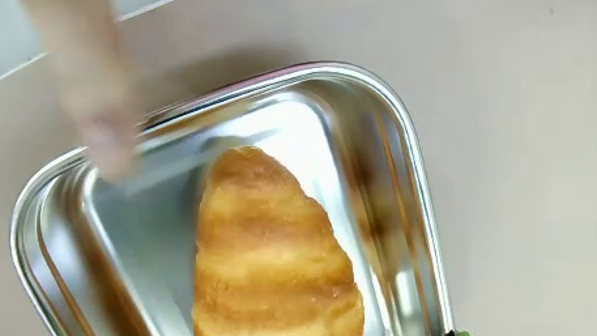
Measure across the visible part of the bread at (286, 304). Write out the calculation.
Real size ≈ 5.8 cm
Edges: (193, 299), (364, 309)
Apparent size = √((364 − 193)² + (309 − 299)²) = 171 px
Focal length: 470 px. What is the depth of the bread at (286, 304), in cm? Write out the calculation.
Depth = focal length × real size / apparent size = 470 × 5.8 / 171 = 15.9 cm
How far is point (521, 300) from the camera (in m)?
0.23
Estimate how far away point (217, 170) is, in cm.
15.9
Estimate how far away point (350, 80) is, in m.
0.13
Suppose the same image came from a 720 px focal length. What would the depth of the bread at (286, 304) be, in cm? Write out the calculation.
Depth = focal length × real size / apparent size = 720 × 5.8 / 171 = 24.4 cm
